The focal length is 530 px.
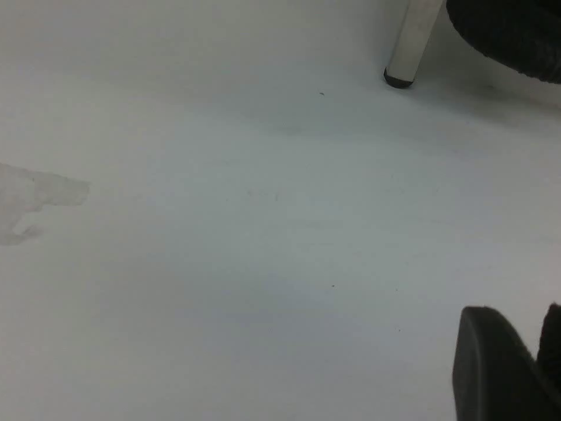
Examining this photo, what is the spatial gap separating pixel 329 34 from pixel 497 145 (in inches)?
6.27

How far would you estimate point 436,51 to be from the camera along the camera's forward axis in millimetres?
435

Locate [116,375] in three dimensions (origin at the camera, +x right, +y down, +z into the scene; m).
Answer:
(-0.063, 0.064, 0.210)

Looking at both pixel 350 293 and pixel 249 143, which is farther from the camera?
pixel 249 143

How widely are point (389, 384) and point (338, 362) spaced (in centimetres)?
2.4

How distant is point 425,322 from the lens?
24.8 cm

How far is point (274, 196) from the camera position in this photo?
0.288 metres

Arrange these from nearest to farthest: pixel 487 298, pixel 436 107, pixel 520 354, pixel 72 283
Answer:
pixel 520 354
pixel 72 283
pixel 487 298
pixel 436 107

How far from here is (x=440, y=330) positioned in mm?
246

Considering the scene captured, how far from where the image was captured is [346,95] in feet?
1.206

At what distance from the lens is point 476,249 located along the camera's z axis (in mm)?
286

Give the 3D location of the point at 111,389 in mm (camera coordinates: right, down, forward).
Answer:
(-64, 68, 206)

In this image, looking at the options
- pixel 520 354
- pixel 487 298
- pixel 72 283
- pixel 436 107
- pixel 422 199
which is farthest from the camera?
pixel 436 107

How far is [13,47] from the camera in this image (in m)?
0.339

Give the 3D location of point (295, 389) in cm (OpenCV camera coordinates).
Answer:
(0.6, 7.3, 21.6)

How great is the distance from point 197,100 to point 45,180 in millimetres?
105

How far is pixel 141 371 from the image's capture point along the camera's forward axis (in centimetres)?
21.2

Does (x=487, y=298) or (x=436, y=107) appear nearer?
(x=487, y=298)

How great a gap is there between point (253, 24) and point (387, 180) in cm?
18.1

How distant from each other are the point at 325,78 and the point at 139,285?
8.31 inches

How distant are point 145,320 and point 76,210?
0.071 metres

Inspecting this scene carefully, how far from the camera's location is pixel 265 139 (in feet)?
1.047
